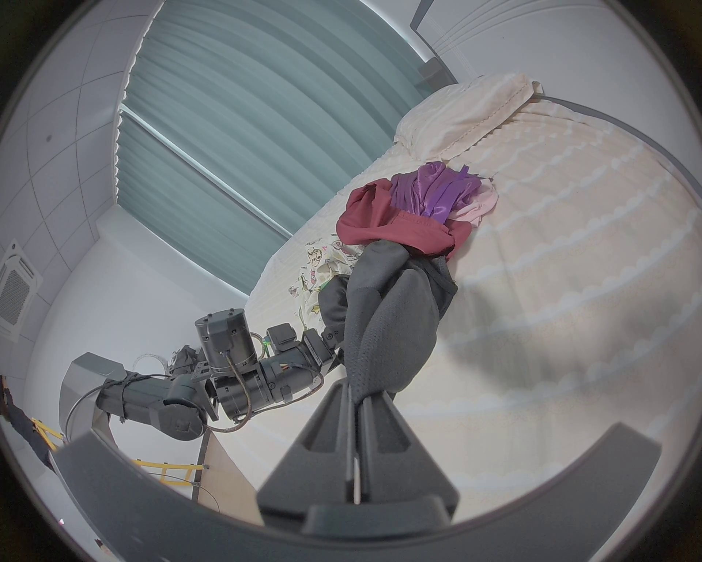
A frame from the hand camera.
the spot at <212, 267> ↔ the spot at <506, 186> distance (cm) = 313.2
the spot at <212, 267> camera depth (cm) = 238.6
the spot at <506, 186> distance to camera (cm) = 25.5
